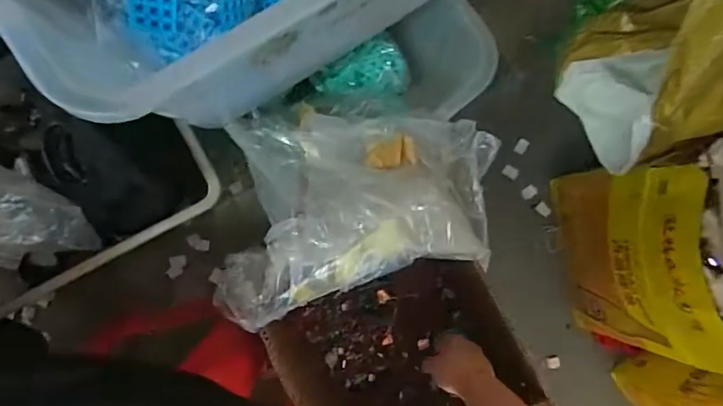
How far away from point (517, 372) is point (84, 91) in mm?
549

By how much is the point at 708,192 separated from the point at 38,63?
70.2 cm

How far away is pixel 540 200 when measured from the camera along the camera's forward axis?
0.969 m

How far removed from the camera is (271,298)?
57.4cm

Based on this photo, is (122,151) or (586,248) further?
(586,248)

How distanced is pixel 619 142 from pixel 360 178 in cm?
37.8

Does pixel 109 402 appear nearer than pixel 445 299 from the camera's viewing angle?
Yes

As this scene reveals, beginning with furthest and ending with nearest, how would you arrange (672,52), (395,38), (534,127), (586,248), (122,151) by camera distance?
(534,127)
(586,248)
(395,38)
(122,151)
(672,52)

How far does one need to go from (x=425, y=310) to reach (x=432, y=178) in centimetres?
32.4

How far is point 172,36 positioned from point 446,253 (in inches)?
16.14

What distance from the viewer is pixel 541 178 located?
3.316ft

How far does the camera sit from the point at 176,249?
0.921 m

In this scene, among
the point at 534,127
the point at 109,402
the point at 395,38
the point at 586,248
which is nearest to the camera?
the point at 109,402

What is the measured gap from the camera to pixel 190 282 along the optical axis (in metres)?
0.931

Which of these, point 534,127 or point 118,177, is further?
point 534,127

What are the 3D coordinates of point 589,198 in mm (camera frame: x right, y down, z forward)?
(425, -8, 908)

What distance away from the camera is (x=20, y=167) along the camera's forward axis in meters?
0.730

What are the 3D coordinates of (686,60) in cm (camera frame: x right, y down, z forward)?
(34.8, -15.3, 52.9)

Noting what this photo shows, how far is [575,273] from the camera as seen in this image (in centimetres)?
94.9

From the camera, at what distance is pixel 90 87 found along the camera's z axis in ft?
1.243

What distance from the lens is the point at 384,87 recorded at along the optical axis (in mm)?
816

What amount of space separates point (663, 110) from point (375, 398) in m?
0.625

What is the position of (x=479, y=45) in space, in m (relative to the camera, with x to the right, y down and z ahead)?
(0.165, -0.220, 0.680)
